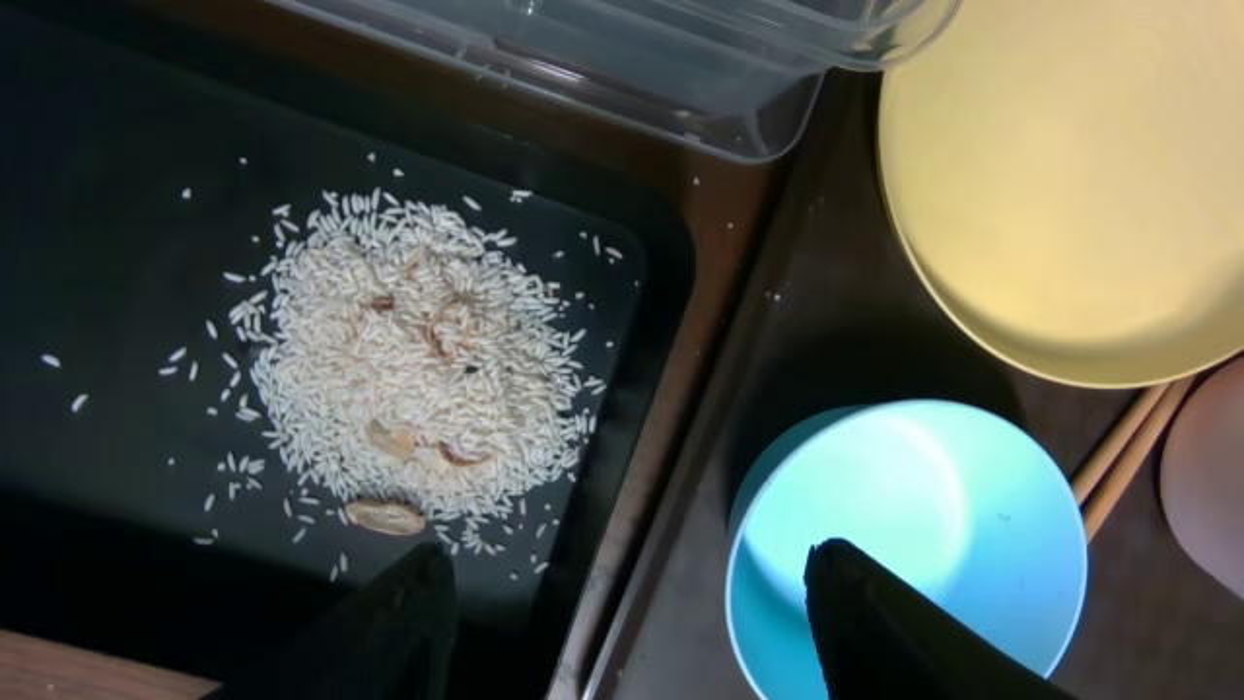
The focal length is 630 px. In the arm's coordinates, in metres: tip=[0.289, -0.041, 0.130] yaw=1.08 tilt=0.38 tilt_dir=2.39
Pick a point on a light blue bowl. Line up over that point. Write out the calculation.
Light blue bowl: pixel (914, 477)
Going straight down, the gripper lands at: (585, 407)
Offset right in the image: about 0.126 m
Offset up in the image: about -0.027 m
Image right, in the arm's axes = (cos(yaw), sin(yaw)) = (cos(1.08), sin(1.08)) = (0.471, 0.882)
Image up, in the arm's axes = (-sin(yaw), cos(yaw)) = (-0.882, 0.471)
Move = offset right * image right + offset up * image up = 0.126 * (0.471, 0.882) + (-0.027) * (-0.882, 0.471) = (0.083, 0.098) m
Target = tip + move = (0.289, -0.041) + (0.083, 0.098) = (0.372, 0.057) m
Length of the move = sqrt(0.083^2 + 0.098^2) = 0.128 m
Lined up already (within 0.02 m)? 0.128 >= 0.02, so no
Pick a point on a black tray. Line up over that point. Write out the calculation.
Black tray: pixel (127, 129)
Going straight down, the gripper lands at: (585, 407)
Offset right in the image: about -0.152 m
Offset up in the image: about 0.094 m
Image right, in the arm's axes = (cos(yaw), sin(yaw)) = (cos(1.08), sin(1.08)) = (0.471, 0.882)
Image up, in the arm's axes = (-sin(yaw), cos(yaw)) = (-0.882, 0.471)
Move = offset right * image right + offset up * image up = -0.152 * (0.471, 0.882) + 0.094 * (-0.882, 0.471) = (-0.154, -0.090) m
Target = tip + move = (0.289, -0.041) + (-0.154, -0.090) = (0.135, -0.131) m
Length of the move = sqrt((-0.154)^2 + (-0.090)^2) = 0.178 m
Lined up already (within 0.02 m)? 0.178 >= 0.02, so no
